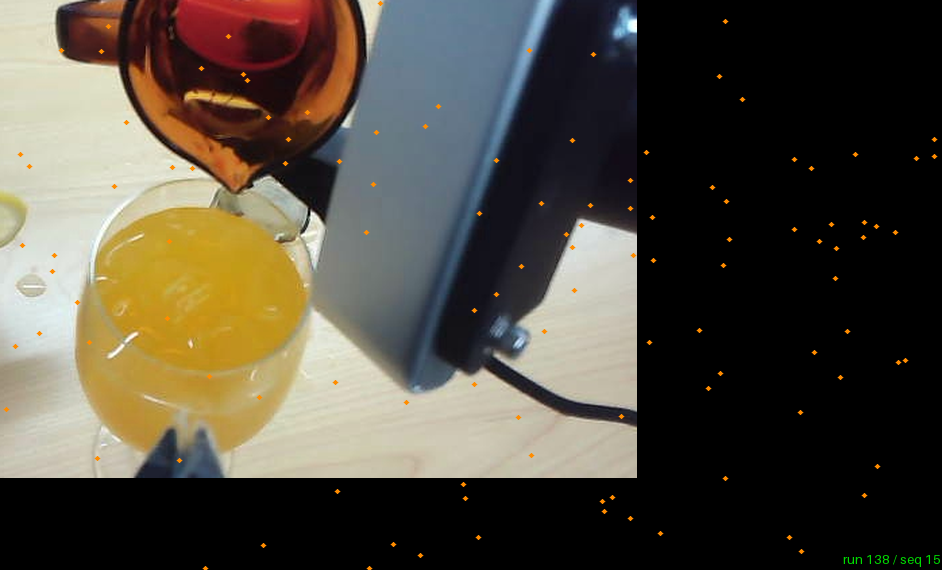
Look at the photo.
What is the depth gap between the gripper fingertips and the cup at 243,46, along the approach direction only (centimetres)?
8.8
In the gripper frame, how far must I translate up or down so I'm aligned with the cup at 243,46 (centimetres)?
4.1 up
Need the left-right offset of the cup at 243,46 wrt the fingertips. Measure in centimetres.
0.9 to the right
